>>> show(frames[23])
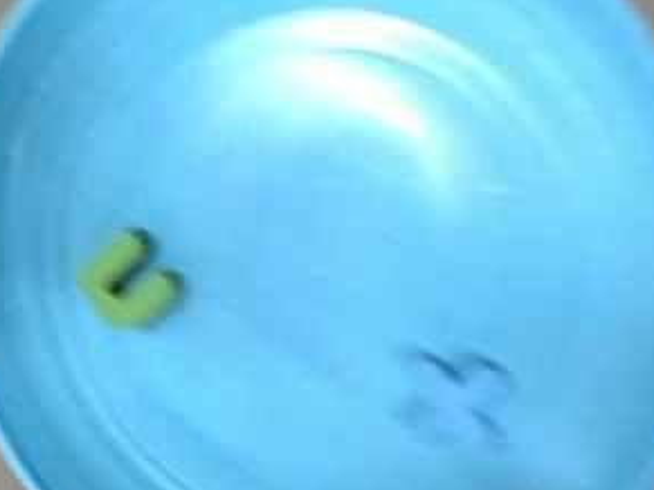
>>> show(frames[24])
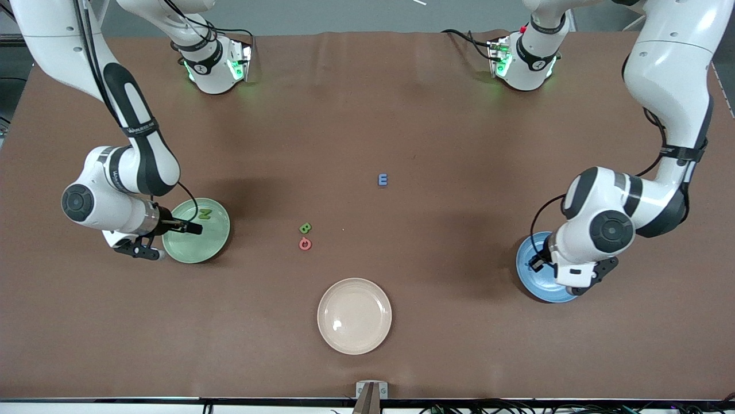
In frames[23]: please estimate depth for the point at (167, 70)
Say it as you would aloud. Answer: Twenty-four centimetres.
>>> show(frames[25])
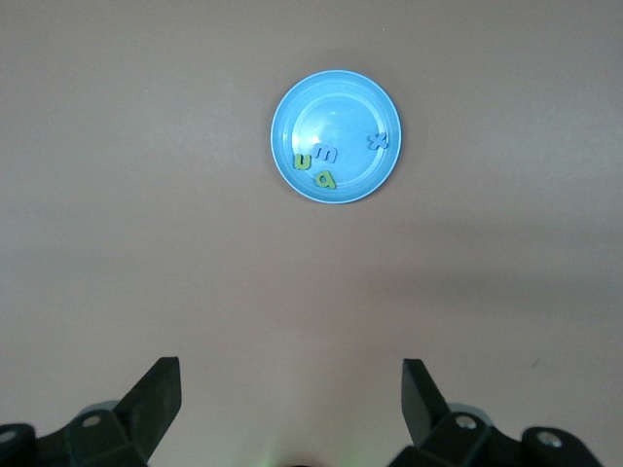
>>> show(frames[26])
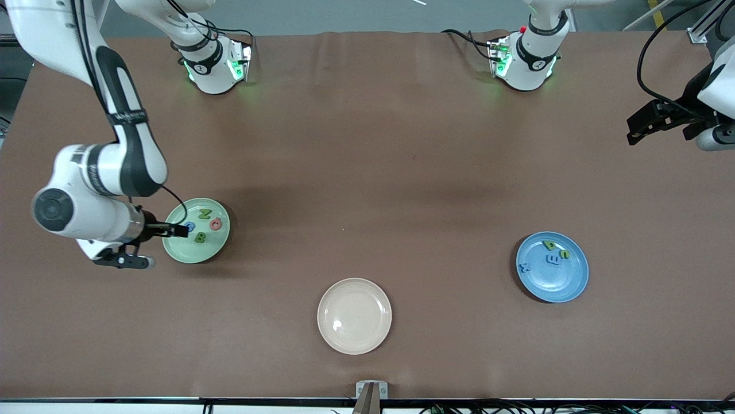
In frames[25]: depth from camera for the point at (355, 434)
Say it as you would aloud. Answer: Sixty-eight centimetres.
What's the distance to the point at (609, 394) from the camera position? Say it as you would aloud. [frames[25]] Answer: Sixty-three centimetres.
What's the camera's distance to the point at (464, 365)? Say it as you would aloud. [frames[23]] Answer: Twenty-three centimetres.
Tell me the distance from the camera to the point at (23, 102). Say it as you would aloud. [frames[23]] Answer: Twenty-four centimetres.
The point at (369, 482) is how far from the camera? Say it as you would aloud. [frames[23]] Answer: Twenty-four centimetres.
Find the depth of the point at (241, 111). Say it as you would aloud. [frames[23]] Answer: Twenty-four centimetres.
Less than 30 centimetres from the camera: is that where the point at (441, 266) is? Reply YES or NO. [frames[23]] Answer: YES.
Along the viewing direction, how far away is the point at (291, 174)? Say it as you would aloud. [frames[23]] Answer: Twenty-three centimetres.
